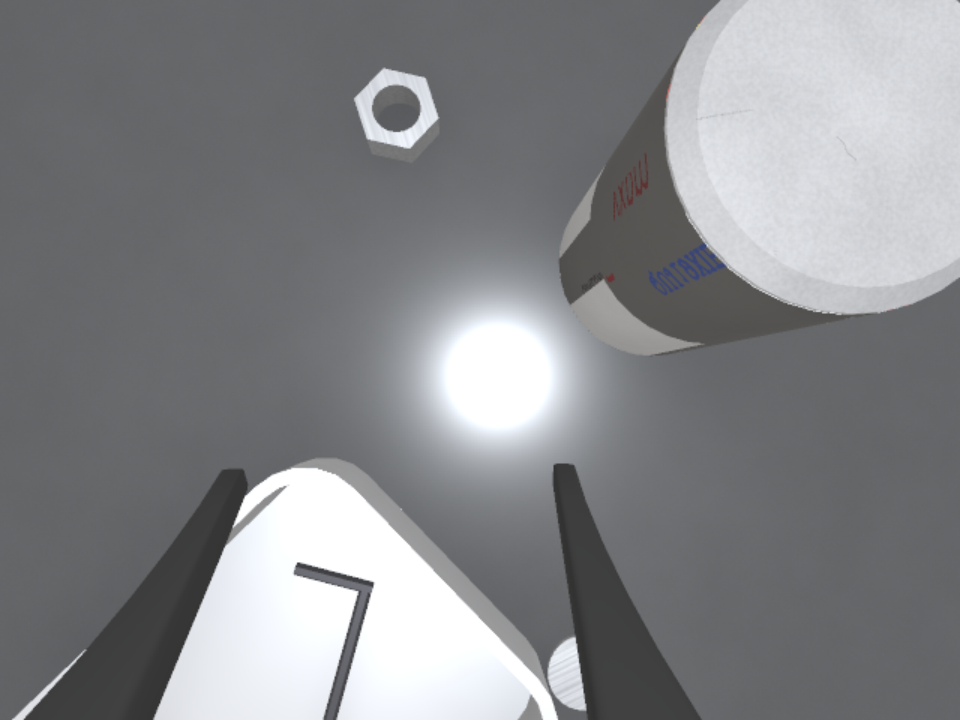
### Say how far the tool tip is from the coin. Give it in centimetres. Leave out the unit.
10.3

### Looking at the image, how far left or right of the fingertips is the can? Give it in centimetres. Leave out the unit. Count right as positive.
7.3

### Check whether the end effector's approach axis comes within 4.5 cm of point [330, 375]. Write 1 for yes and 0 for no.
1

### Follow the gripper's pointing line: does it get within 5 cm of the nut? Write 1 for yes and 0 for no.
0

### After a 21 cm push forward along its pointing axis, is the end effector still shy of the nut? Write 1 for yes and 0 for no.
0

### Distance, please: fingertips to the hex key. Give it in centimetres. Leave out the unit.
7.2

